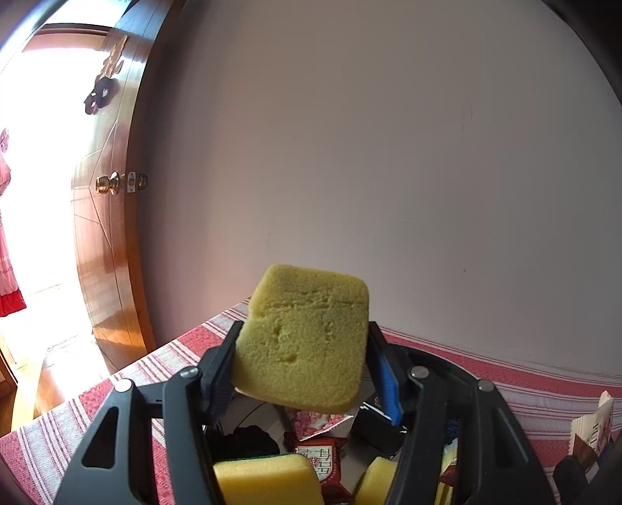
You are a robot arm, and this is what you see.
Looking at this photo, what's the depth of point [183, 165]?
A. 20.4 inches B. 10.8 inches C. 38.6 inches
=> A
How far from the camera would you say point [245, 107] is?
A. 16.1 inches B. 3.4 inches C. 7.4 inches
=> A
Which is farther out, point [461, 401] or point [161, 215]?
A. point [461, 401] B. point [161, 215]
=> B
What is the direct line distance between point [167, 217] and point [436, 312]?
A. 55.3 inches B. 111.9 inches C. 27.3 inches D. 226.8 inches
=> C
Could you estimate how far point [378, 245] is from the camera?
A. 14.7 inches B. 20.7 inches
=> A
